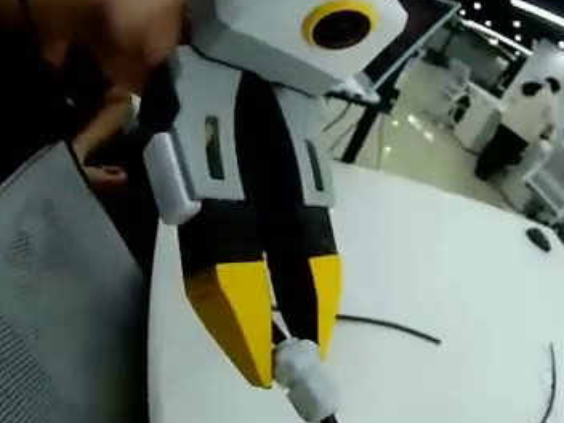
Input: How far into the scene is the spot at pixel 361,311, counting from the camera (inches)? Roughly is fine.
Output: Estimated at 16 in.
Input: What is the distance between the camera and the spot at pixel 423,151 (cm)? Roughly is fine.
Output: 318 cm or so.
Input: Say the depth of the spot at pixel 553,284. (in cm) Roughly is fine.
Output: It's roughly 65 cm from the lens.
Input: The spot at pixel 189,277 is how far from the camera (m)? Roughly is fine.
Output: Estimated at 0.11 m.
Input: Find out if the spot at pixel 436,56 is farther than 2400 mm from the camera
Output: yes
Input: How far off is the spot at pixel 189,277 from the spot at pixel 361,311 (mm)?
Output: approx 332 mm
